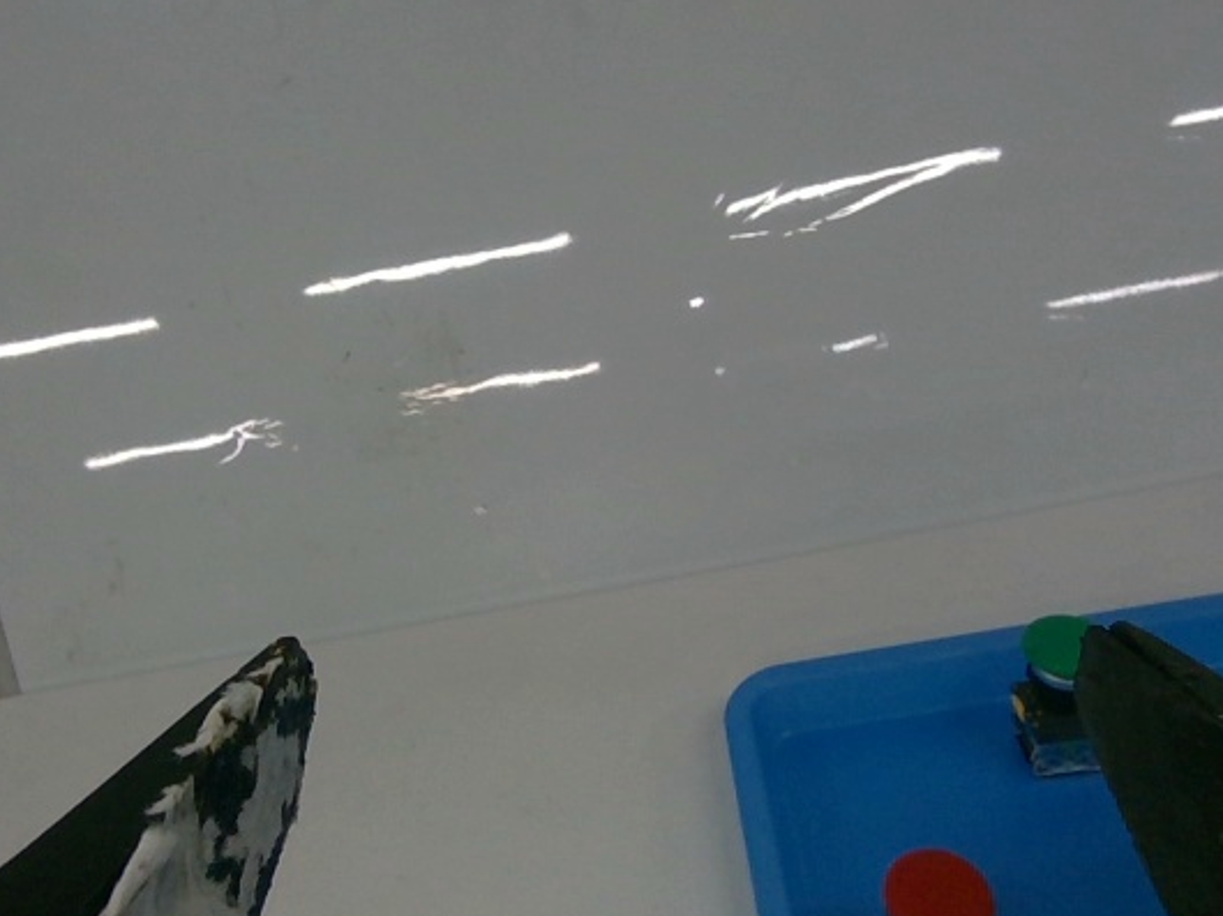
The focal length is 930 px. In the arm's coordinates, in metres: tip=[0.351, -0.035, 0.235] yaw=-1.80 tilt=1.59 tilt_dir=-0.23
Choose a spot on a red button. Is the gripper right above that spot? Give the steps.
Red button: pixel (942, 898)
Going straight down, the gripper lands: below the image
Gap right in the image: about 0.068 m
Gap up in the image: about 0.132 m
Image right, in the arm's axes = (cos(yaw), sin(yaw)) = (cos(-1.80), sin(-1.80)) = (-0.227, -0.974)
Image up, in the arm's axes = (-sin(yaw), cos(yaw)) = (0.974, -0.227)
Move = gap right * image right + gap up * image up = 0.068 * (-0.227, -0.974) + 0.132 * (0.974, -0.227) = (0.113, -0.096) m
Target = tip + move = (0.351, -0.035) + (0.113, -0.096) = (0.464, -0.131) m
Distance to move = sqrt(0.113^2 + (-0.096)^2) = 0.148 m
Lined up (within 0.02 m)? 0.148 >= 0.02, so no
